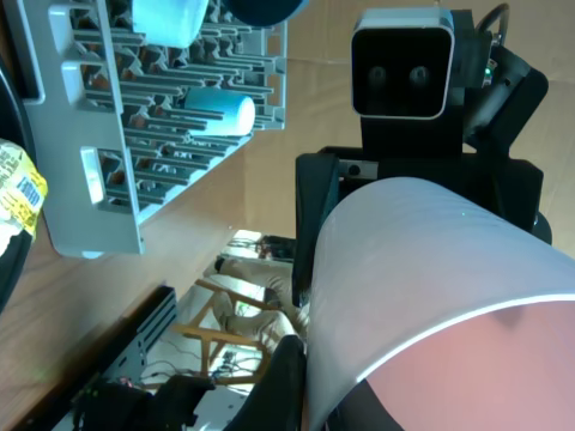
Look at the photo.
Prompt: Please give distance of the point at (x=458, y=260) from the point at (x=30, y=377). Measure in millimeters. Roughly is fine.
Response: 483 millimeters.

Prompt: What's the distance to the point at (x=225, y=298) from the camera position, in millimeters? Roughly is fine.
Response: 2315 millimeters.

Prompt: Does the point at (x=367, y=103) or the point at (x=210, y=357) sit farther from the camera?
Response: The point at (x=210, y=357).

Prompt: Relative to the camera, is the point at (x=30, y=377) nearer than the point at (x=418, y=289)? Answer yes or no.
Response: No.

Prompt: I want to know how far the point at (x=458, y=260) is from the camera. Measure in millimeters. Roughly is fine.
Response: 65 millimeters.

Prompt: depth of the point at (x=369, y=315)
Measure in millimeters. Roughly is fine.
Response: 65 millimeters.

